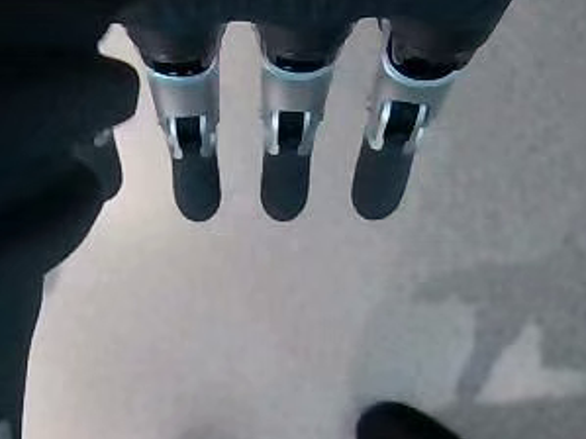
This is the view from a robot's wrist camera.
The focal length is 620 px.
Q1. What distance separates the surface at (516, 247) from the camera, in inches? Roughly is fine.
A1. Somewhere near 22 in.

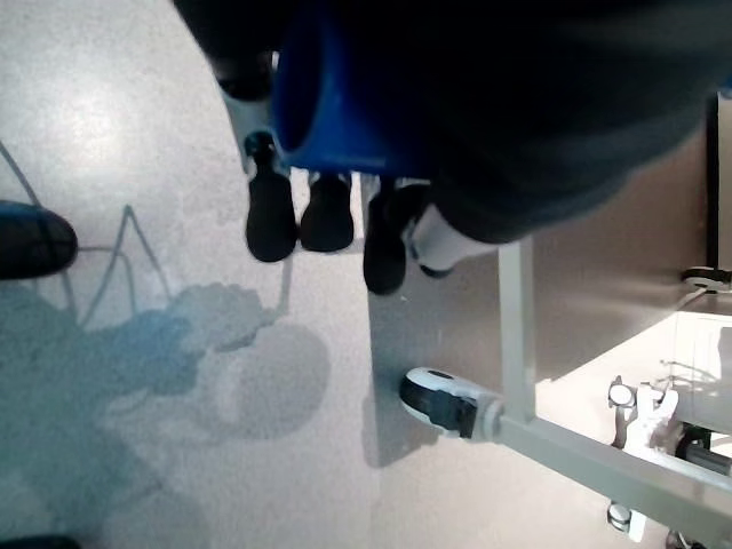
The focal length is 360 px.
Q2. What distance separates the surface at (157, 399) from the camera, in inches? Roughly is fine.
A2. Somewhere near 15 in.

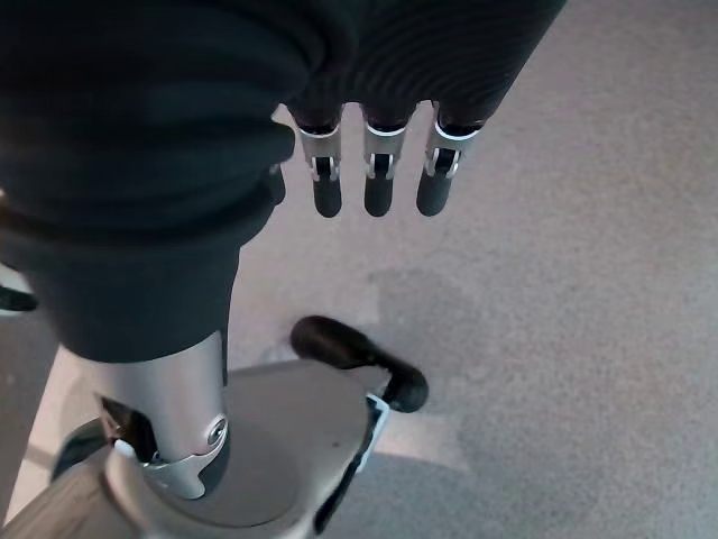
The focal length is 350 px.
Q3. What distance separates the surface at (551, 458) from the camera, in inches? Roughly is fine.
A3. Somewhere near 17 in.

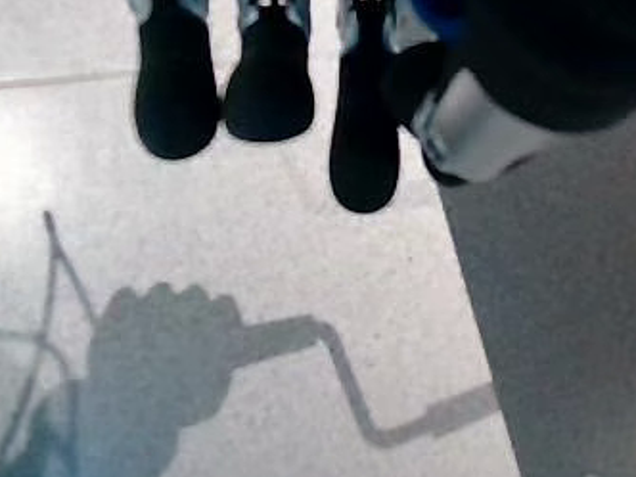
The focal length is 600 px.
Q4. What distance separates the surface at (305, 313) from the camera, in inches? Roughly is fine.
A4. Somewhere near 17 in.

